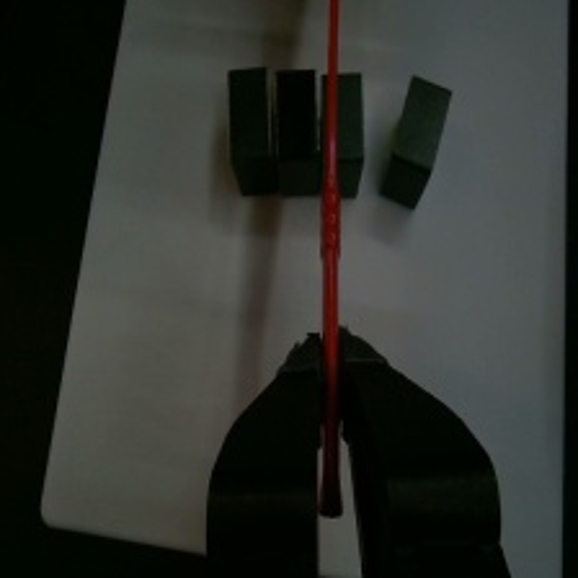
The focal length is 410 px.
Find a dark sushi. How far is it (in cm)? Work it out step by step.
Pixel: (290, 127)
Edges: (277, 132), (316, 132)
Span in pixels = 316 - 277 = 39 px
Actual span ≈ 1.8 cm
Depth = focal length * actual span / span in pixels = 410 * 1.8 / 39 = 18.9 cm
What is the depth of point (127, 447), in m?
0.201
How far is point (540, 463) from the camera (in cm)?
20.0
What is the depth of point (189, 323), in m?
0.212
